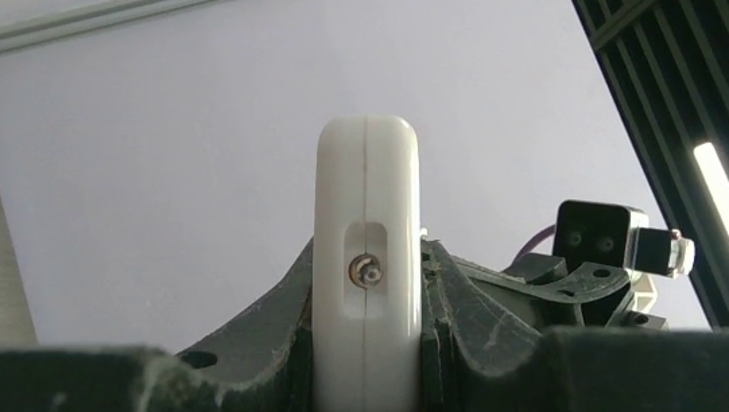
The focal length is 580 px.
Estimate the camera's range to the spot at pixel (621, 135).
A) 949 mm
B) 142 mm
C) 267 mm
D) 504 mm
A

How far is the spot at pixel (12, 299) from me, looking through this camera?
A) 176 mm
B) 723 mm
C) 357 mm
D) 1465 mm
B

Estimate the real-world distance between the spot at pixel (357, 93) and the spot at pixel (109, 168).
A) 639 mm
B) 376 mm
B

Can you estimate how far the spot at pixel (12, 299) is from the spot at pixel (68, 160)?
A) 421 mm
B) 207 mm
B

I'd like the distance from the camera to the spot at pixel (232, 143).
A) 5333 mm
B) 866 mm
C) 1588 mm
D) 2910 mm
B

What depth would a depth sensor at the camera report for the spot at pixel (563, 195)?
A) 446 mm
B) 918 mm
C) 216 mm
B

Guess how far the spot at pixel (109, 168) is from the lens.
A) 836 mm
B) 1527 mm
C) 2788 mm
A

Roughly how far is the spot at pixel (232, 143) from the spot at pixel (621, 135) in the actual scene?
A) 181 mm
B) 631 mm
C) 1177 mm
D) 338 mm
B

